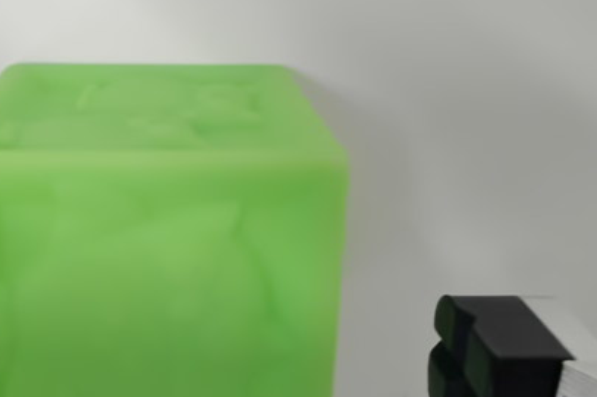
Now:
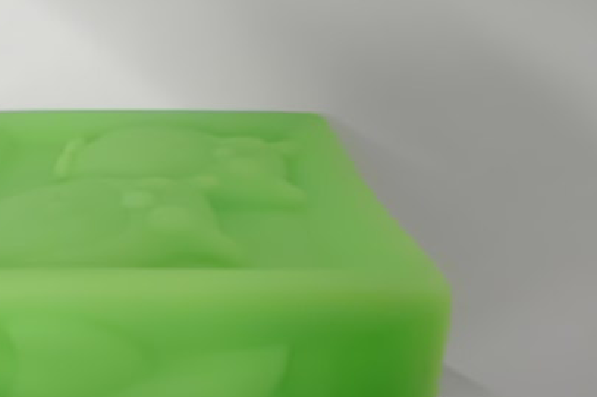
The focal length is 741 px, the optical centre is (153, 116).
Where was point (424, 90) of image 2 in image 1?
[360, 45]
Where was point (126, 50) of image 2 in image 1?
[128, 13]
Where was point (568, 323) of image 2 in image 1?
[479, 233]
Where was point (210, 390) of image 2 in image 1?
[186, 232]
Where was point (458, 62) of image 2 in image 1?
[386, 22]
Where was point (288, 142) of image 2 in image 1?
[251, 81]
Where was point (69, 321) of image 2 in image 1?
[90, 181]
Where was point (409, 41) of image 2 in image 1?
[348, 6]
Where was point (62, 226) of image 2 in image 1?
[83, 127]
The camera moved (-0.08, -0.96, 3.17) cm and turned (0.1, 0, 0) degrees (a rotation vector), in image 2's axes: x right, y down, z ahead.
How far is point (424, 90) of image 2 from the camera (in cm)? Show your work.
Match in image 1: (360, 45)
Lens distortion: small
Without the rotation = (360, 45) rotated by (-0.1, 0, 0) degrees = (360, 46)
Disparity in x = 360 - 424 = -64 px
Pixels from centre = 360 - 153 = 207 px
Depth = (focal length * move right - pixels from centre * move ahead) / disparity = (741 * (-0.08) - 207 * 3.17) / (-64) = (-59.28 - 656.19) / (-64) = -715.47 / (-64) = 11.2 cm
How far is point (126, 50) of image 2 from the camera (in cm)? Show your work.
Match in image 1: (128, 13)
Lens distortion: small
Without the rotation = (128, 13) rotated by (-0.1, 0, 0) degrees = (128, 14)
Disparity in y = 14 - 50 = -36 px
Pixels from centre = 14 - 116 = -102 px
Depth = (focal length * move down - pixels from centre * move ahead) / disparity = (741 * (-0.96) - (-102) * 3.17) / (-36) = (-711.36 - (-323.34)) / (-36) = -388.02 / (-36) = 10.8 cm
